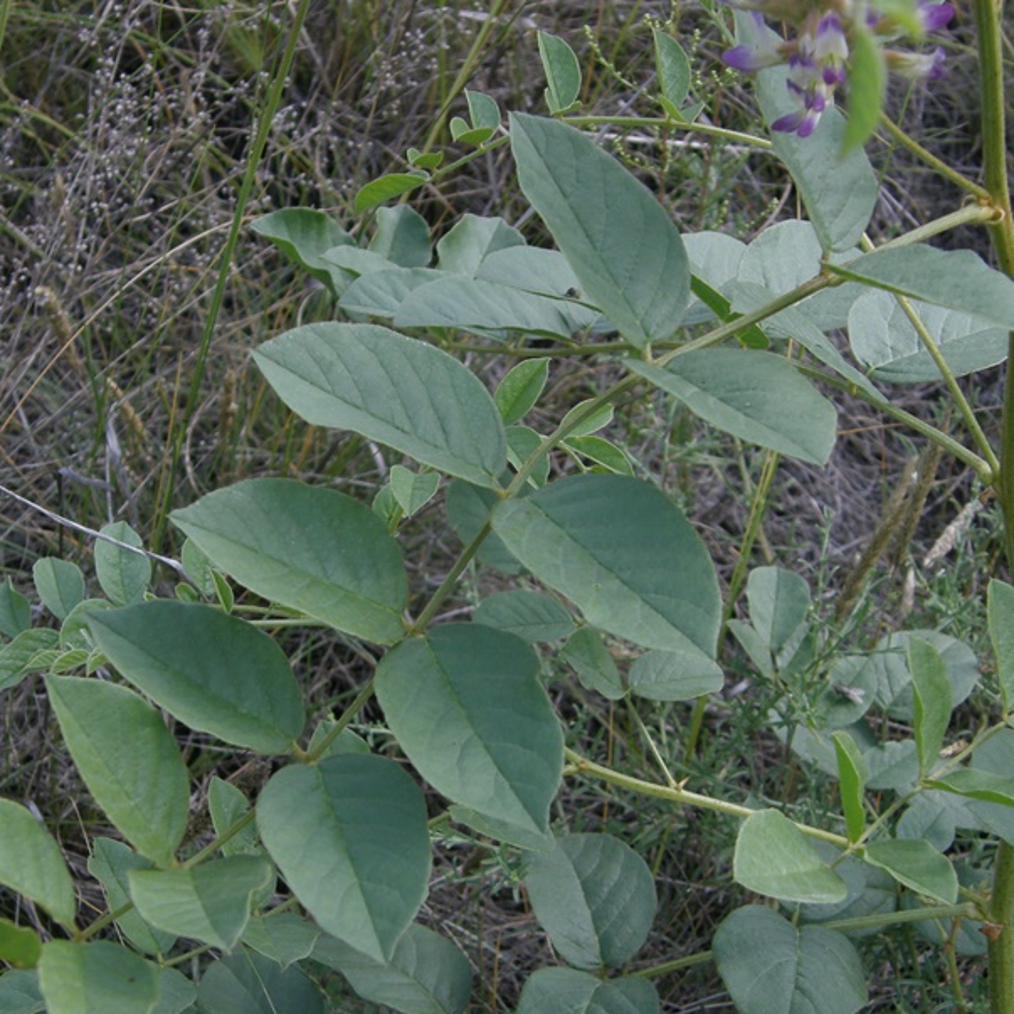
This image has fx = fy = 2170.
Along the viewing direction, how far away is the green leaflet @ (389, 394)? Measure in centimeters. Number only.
32.4
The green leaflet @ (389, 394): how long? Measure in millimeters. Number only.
39
